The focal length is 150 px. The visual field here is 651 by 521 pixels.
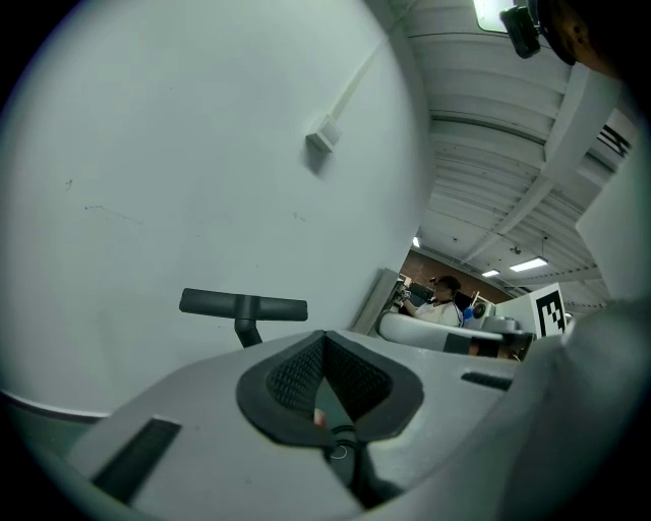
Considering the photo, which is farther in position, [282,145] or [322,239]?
[322,239]

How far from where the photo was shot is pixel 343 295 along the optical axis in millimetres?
952

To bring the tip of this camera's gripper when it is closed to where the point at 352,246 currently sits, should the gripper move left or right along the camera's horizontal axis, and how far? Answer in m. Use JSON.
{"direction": "right", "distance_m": 0.130}

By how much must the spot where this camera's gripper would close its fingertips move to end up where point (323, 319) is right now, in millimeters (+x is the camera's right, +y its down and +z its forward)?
(-22, 306, 782)

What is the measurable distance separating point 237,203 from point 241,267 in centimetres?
17.6

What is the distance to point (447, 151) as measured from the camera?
1.323m

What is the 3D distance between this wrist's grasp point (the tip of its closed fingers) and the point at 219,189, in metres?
0.369

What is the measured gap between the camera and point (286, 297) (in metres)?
0.582

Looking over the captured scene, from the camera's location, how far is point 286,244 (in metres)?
0.487

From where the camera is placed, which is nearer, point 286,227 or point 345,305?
point 286,227

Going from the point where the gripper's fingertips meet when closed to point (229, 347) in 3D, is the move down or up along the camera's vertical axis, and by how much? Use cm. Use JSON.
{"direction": "down", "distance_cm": 26.7}

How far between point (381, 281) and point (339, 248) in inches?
27.88

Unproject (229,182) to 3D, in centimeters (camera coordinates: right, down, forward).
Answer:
(-22.1, -17.6, 29.5)

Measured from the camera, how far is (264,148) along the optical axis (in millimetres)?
314

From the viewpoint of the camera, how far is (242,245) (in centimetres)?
38.1

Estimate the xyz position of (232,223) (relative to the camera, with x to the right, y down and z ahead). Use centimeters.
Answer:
(-23.1, -9.0, 33.9)

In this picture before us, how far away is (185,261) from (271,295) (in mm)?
298

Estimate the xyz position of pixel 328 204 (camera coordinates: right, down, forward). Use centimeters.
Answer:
(0.7, -20.6, 54.7)

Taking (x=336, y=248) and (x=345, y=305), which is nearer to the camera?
(x=336, y=248)

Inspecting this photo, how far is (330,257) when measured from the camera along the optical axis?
2.262 ft

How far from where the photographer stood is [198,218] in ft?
0.908

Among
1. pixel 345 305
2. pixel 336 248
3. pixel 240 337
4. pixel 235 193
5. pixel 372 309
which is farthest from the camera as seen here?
pixel 372 309

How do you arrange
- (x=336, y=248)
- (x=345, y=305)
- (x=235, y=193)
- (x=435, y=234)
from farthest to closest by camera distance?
(x=435, y=234) → (x=345, y=305) → (x=336, y=248) → (x=235, y=193)

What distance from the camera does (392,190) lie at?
89.6 centimetres

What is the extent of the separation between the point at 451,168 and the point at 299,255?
93.10 inches

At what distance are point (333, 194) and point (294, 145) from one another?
228mm

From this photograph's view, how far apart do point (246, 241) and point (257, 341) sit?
0.848 ft
